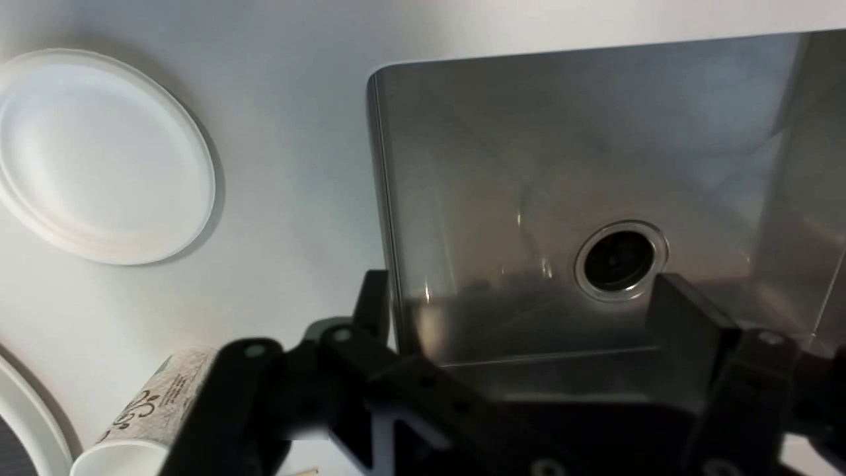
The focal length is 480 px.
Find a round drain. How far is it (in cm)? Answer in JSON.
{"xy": [621, 258], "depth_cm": 62.0}
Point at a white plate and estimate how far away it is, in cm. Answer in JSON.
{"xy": [107, 170], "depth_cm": 35.0}
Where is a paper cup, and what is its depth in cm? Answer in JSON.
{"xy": [127, 453], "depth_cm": 32.8}
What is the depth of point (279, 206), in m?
0.367
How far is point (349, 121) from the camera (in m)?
0.342
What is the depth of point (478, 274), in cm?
60.7
